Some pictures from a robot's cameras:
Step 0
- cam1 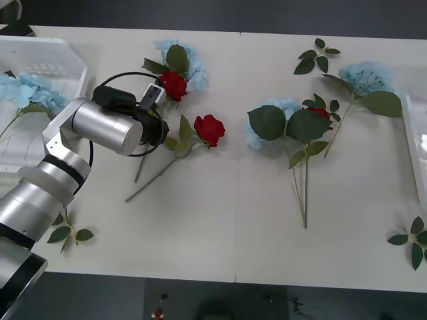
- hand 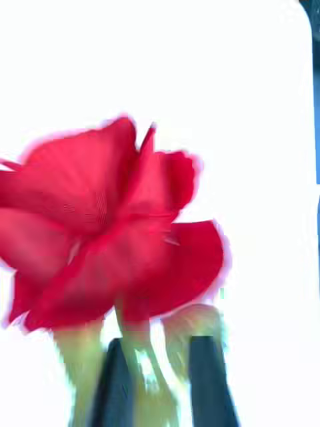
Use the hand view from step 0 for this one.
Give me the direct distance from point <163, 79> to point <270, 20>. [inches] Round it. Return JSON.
{"value_in": 7}

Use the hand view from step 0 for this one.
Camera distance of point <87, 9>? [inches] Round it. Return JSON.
{"value_in": 10}

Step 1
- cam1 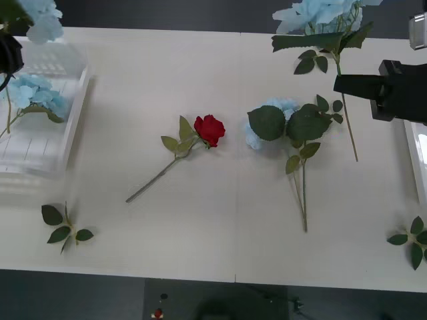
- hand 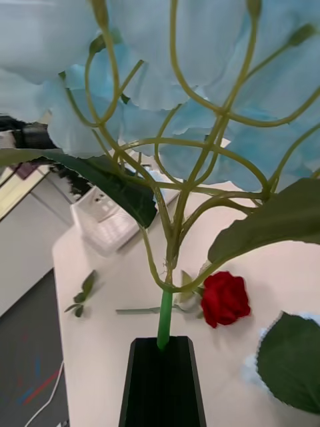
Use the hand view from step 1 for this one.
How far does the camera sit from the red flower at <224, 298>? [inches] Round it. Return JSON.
{"value_in": 15}

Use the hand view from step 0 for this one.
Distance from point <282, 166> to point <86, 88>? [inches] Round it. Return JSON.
{"value_in": 11}

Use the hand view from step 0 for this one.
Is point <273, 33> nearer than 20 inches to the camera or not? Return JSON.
{"value": true}

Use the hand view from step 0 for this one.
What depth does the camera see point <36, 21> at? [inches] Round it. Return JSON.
{"value_in": 10}

